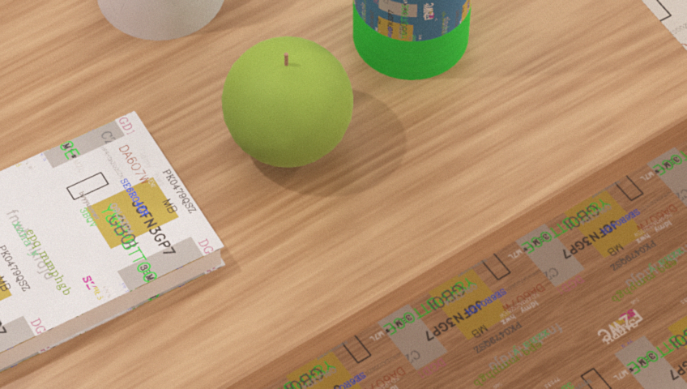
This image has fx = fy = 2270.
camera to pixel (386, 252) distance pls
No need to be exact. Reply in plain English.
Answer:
Around 138 centimetres.
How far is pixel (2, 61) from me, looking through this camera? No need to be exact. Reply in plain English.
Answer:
It's 147 centimetres away.
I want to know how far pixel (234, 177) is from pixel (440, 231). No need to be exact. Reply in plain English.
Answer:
Best guess: 13 centimetres.
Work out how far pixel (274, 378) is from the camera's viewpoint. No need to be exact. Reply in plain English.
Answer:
136 centimetres, roughly.
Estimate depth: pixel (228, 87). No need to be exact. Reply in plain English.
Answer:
I'd say 139 centimetres.
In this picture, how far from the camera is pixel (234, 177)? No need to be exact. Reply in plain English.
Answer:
The depth is 142 centimetres.
